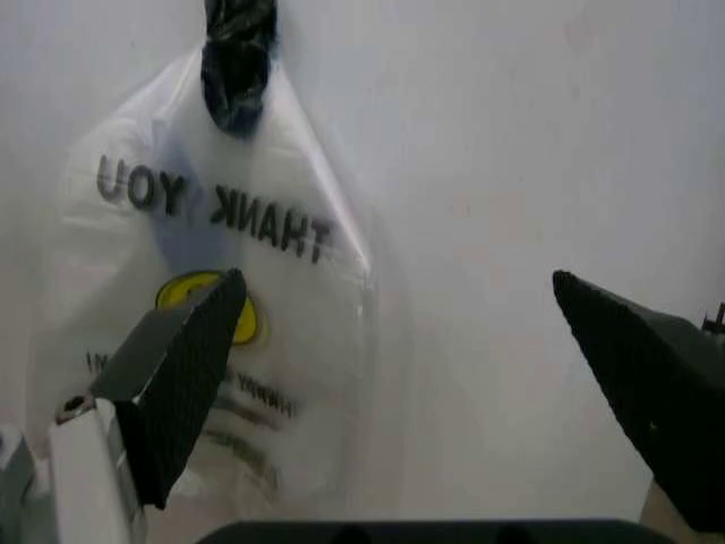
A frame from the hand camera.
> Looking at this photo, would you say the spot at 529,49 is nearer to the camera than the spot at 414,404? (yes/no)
Yes.
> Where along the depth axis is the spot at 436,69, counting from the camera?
Looks like 0.359m.
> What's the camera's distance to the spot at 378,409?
Close to 0.430m.
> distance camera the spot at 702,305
Roughly 0.384m.
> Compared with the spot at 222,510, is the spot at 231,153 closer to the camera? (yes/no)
Yes.
